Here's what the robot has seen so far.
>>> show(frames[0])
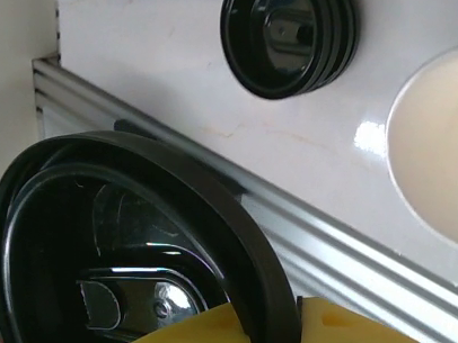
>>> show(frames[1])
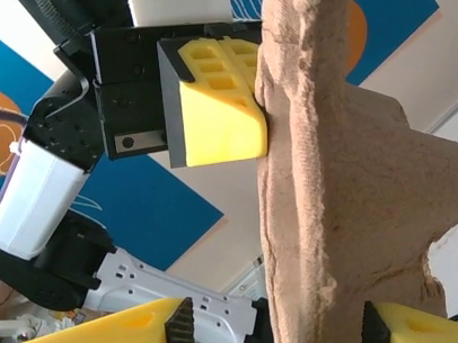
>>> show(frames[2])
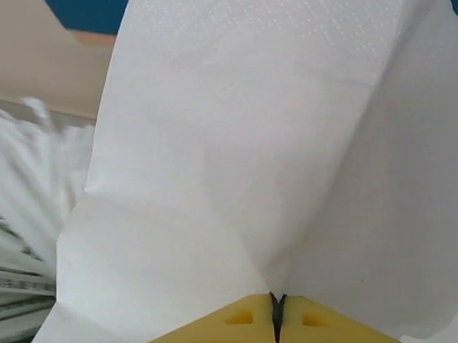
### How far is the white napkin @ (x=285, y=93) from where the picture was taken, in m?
0.106 m

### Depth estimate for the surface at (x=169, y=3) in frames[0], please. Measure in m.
0.426 m

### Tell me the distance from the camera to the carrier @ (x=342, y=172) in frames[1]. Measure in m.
0.085 m

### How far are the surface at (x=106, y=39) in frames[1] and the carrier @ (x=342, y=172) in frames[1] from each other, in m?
0.149 m

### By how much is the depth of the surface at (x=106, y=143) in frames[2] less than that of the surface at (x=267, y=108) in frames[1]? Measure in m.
0.024 m

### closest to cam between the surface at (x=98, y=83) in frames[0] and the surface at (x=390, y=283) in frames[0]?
the surface at (x=390, y=283) in frames[0]

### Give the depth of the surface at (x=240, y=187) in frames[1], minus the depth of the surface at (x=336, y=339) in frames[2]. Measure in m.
0.756 m

